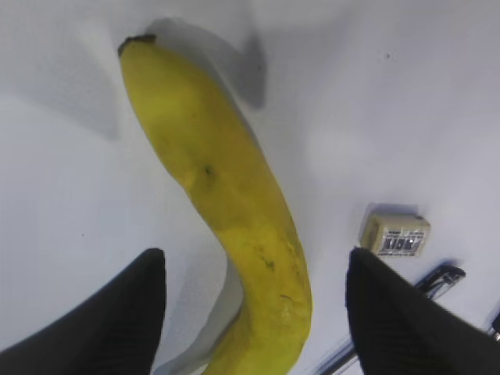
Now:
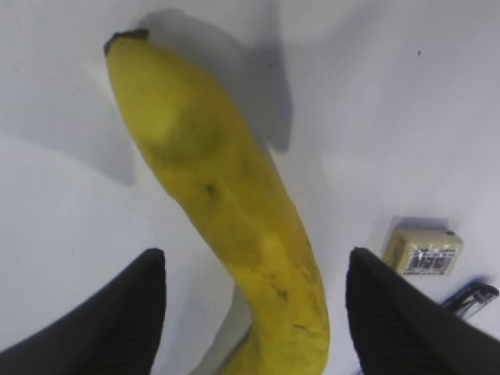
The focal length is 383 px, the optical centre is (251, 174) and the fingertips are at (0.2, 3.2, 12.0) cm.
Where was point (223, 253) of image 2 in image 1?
[218, 228]
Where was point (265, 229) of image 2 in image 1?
[255, 207]
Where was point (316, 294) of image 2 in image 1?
[299, 266]
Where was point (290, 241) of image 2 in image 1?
[276, 218]
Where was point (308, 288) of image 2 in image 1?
[292, 261]
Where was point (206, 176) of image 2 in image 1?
[205, 160]
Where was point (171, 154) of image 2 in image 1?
[175, 141]
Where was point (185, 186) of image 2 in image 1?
[186, 168]
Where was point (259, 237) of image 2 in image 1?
[250, 214]
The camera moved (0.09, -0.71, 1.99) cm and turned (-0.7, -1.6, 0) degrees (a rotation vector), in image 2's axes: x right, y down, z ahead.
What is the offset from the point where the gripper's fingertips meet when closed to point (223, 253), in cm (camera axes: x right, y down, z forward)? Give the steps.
Match in image 1: (218, 228)
Lens distortion: small
With the camera's turn undone = (218, 228) rotated by (0.7, 1.6, 0) degrees = (229, 223)
Disparity in y = 223 − 253 = -30 px
Pixels from centre = 223 − 174 = 49 px
Depth = (focal length × move down − pixels from centre × move ahead) / disparity = (383 × (-0.71) − 49 × 1.99) / (-30) = (-271.93 − 97.51) / (-30) = -369.44 / (-30) = 12.3 cm
Right of the camera = (x − centre x) × depth / focal length = (223 − 251) × 12.3 / 383 = -0.9 cm
Down from the camera = (y − centre y) × depth / focal length = (253 − 174) × 12.3 / 383 = 2.5 cm
From the fingertips = (right, down, depth) − fingertips = (-0.9, 2.5, 12.3) − (0.2, 3.2, 12.0) = (-1.1, -0.7, 0.3) cm
If I closed now, would that point be between the fingertips? yes
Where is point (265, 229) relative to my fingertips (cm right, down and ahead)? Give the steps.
Match in image 1: (255, 207)
Lens distortion: small
With the camera's turn undone = (255, 207) rotated by (0.7, 1.6, 0) degrees = (266, 202)
Disparity in y = 202 − 229 = -27 px
Pixels from centre = 202 − 174 = 28 px
Depth = (focal length × move down − pixels from centre × move ahead) / disparity = (383 × (-0.71) − 28 × 1.99) / (-27) = (-271.93 − 55.72) / (-27) = -327.65 / (-27) = 12.1 cm
Right of the camera = (x − centre x) × depth / focal length = (265 − 251) × 12.1 / 383 = 0.4 cm
Down from the camera = (y − centre y) × depth / focal length = (229 − 174) × 12.1 / 383 = 1.7 cm
From the fingertips = (right, down, depth) − fingertips = (0.4, 1.7, 12.1) − (0.2, 3.2, 12.0) = (0.2, -1.5, 0.1) cm
If I closed now, would that point be between the fingertips? maybe
